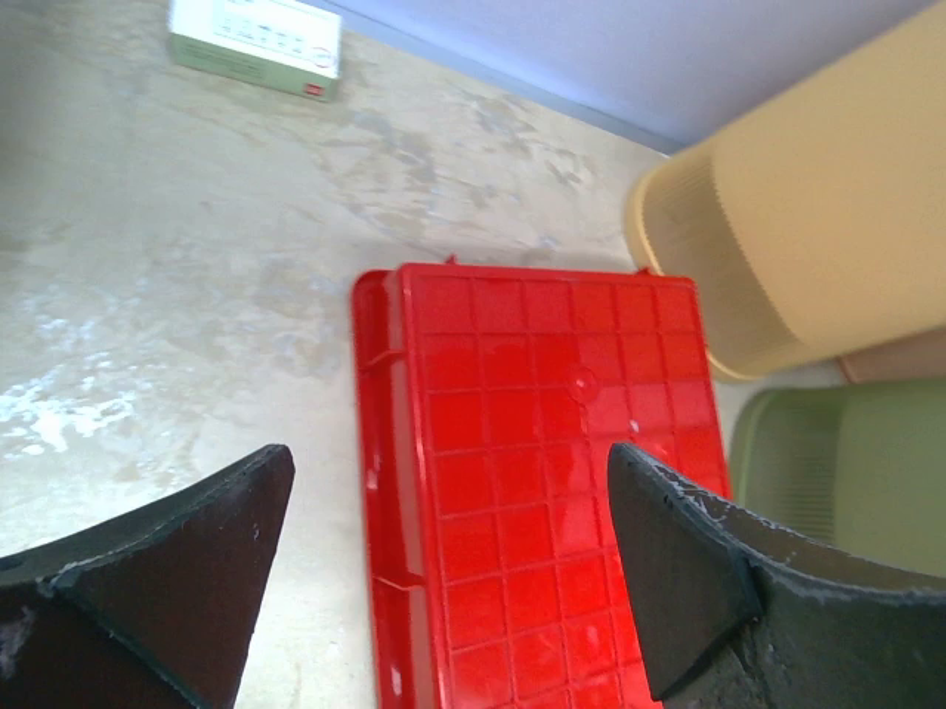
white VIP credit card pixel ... can't see any white VIP credit card
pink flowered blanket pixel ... not in view
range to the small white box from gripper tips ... 15.2 inches
